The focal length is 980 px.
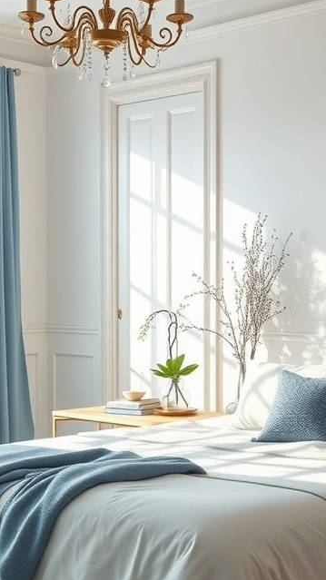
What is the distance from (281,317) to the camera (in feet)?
17.4

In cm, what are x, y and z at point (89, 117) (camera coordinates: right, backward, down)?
(-48, -646, -112)

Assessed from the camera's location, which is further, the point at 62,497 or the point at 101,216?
the point at 101,216

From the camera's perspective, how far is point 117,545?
2.85 m

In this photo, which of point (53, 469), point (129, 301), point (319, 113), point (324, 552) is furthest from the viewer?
point (129, 301)

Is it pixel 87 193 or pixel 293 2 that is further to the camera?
pixel 87 193

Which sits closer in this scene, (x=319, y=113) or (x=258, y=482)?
(x=258, y=482)

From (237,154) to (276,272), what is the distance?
746 millimetres

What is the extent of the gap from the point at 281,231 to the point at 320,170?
40 cm

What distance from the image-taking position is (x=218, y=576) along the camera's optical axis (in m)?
2.59

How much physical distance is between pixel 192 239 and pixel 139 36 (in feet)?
6.14

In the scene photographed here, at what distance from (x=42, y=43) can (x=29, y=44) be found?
263 centimetres

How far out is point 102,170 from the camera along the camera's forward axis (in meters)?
6.38

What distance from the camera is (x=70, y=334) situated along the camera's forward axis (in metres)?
6.58

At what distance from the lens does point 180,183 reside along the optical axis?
5.91 metres

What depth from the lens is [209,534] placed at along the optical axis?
2.66 meters

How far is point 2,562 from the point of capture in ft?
10.2

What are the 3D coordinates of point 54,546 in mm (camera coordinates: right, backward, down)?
(-343, -3053, 808)

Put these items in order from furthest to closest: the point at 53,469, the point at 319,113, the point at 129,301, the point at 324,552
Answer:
the point at 129,301, the point at 319,113, the point at 53,469, the point at 324,552

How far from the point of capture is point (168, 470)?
10.8ft

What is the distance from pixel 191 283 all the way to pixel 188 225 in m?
0.35

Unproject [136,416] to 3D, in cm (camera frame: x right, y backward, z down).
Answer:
(-14, -523, 68)

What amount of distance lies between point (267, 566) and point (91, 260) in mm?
4000
